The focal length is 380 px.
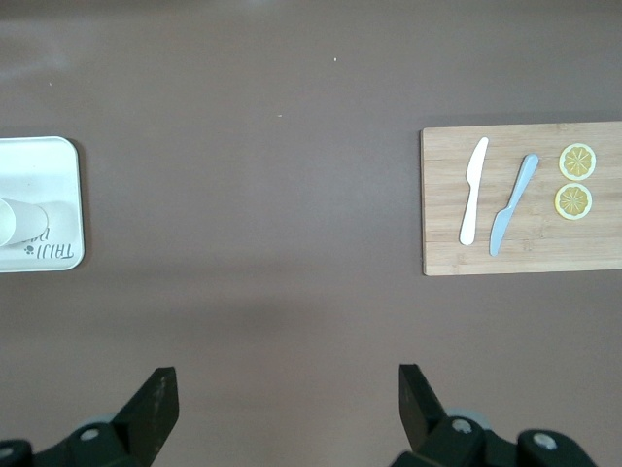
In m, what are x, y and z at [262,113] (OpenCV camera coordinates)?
(-0.082, -0.199, 0.614)

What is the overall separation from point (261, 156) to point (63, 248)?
1.206 feet

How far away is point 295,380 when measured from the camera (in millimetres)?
635

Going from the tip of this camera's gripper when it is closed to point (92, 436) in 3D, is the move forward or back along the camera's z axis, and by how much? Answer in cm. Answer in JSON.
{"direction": "back", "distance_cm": 6.2}

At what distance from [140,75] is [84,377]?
1.703ft

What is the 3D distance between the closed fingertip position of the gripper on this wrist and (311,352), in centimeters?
48.9

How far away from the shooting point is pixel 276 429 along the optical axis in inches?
25.19

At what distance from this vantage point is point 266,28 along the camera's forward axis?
60.7 centimetres

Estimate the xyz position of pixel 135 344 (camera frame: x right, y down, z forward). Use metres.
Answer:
(-0.302, 0.186, 0.635)

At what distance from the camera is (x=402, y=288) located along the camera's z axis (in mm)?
626

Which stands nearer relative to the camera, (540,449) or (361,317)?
(540,449)

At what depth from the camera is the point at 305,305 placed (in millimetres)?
629

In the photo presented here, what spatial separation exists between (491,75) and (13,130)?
79.3 centimetres

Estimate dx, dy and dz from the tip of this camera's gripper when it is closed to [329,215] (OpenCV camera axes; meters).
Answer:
(0.038, -0.092, 0.457)

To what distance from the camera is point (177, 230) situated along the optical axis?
2.050 ft

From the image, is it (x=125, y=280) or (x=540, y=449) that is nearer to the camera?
(x=540, y=449)

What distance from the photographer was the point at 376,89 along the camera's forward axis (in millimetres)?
610

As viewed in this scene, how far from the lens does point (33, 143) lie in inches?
24.28

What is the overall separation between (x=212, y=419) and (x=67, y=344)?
278 mm

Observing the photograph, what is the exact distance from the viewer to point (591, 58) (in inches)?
23.81

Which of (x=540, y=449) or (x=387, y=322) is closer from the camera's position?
(x=540, y=449)

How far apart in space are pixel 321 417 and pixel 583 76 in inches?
28.04

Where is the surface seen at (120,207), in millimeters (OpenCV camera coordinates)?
(-321, -46, 624)

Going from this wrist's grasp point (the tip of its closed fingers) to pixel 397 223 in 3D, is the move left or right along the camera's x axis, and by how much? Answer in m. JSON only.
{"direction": "right", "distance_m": 0.149}

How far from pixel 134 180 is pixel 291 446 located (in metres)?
0.522
